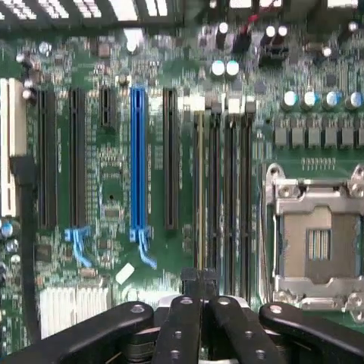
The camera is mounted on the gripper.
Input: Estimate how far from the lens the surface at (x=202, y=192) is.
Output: ~0.194 m.
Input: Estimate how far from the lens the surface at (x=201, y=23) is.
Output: ~0.196 m.
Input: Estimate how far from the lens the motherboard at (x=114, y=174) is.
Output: ~0.199 m.
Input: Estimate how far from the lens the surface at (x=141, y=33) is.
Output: ~0.198 m.
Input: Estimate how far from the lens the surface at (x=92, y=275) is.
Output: ~0.197 m.
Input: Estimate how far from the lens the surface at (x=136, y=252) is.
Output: ~0.199 m.
